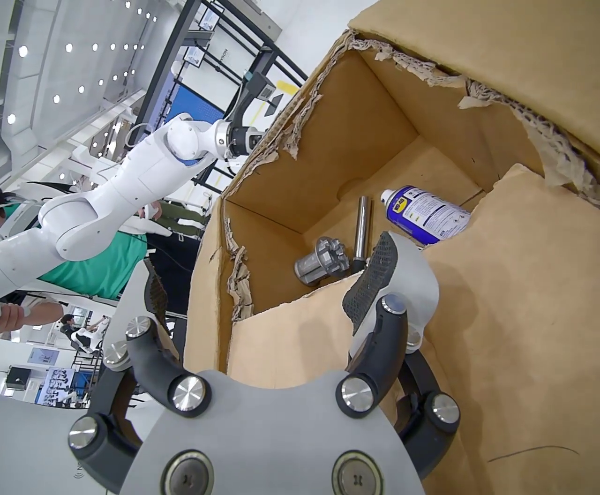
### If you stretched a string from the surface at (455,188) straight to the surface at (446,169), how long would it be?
~3 centimeters

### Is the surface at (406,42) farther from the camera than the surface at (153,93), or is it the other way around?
the surface at (153,93)

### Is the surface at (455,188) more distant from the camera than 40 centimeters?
no

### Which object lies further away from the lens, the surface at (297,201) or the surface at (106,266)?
the surface at (106,266)

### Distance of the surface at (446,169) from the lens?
~25 centimeters

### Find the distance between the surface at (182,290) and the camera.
~92 centimeters

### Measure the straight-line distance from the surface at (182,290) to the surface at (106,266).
~28 centimeters

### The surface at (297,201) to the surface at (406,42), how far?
~24 centimeters

